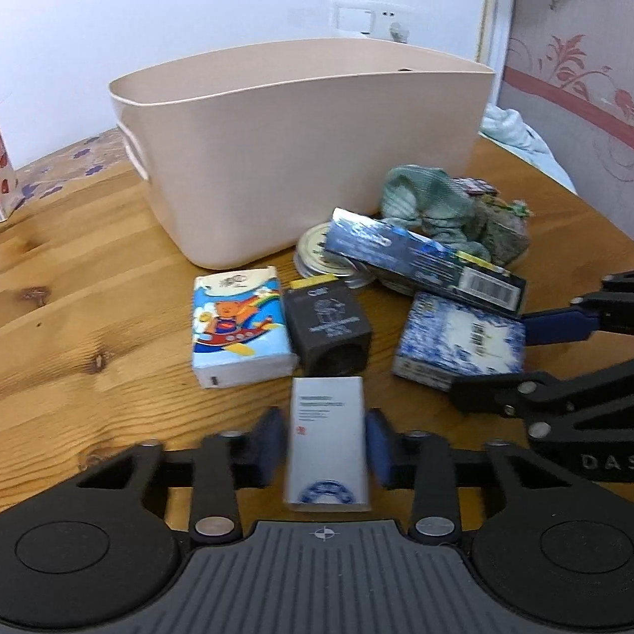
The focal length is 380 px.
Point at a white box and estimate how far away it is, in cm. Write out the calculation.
Pixel: (327, 471)
Endpoints: (289, 445), (365, 443)
Apparent size = √((365 − 289)² + (445 − 443)²) = 76 px
True size ≈ 2.7 cm
Distance = focal length × true size / apparent size = 380 × 2.7 / 76 = 13.5 cm
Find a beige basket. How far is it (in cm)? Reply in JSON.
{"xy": [246, 143], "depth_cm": 16.6}
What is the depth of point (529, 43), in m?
0.549
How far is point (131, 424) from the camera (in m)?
0.168
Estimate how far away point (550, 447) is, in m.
0.097
